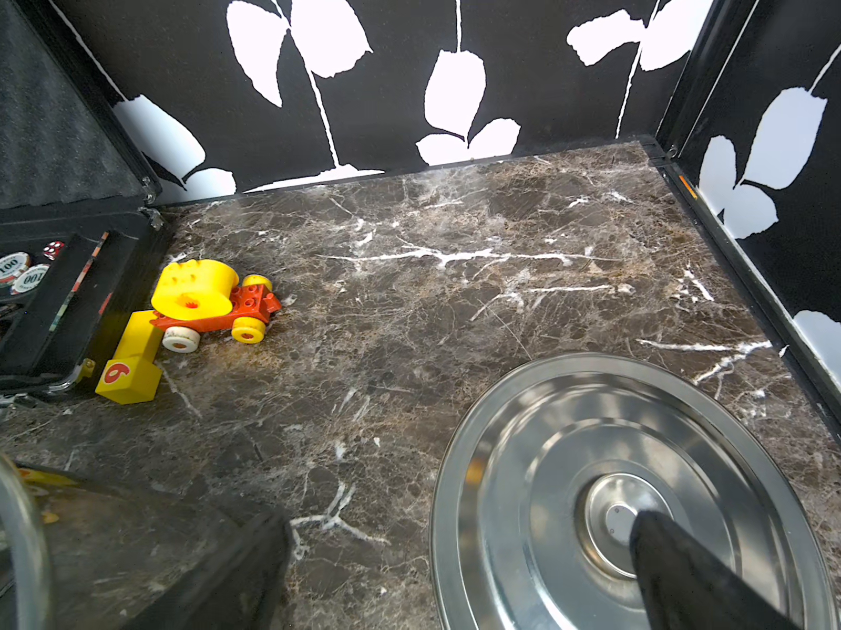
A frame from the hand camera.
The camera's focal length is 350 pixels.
1. Could you work out the distance between the yellow block @ (193, 290) and the lid @ (592, 438)?
Options: 348 millimeters | 520 millimeters
348 millimeters
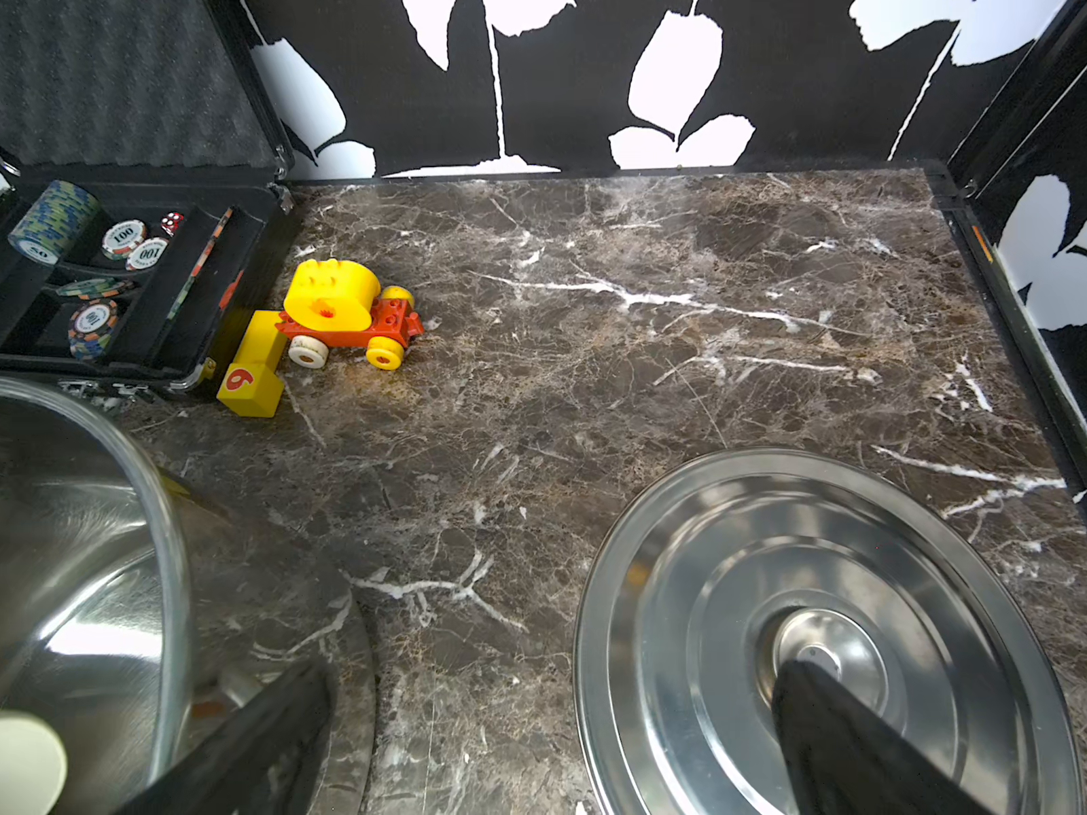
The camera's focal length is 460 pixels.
2. Could you work out the distance between the black case @ (112, 94) and the yellow block @ (333, 290)?
Options: 1042 millimeters | 290 millimeters | 550 millimeters
290 millimeters
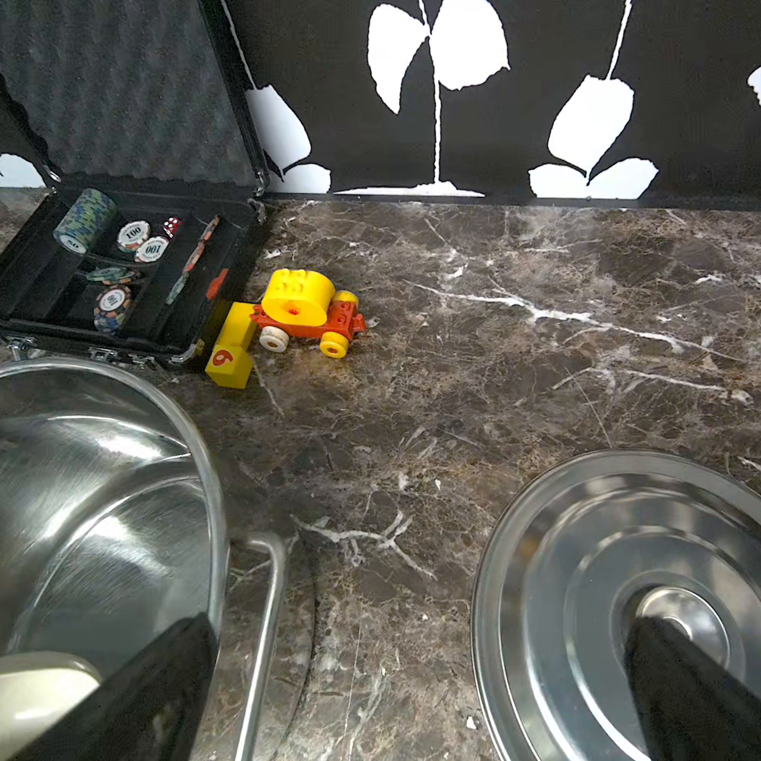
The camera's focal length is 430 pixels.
3. Could you work out the distance between the yellow block @ (300, 292) and the lid @ (630, 534)?
Options: 177 millimeters | 332 millimeters
332 millimeters
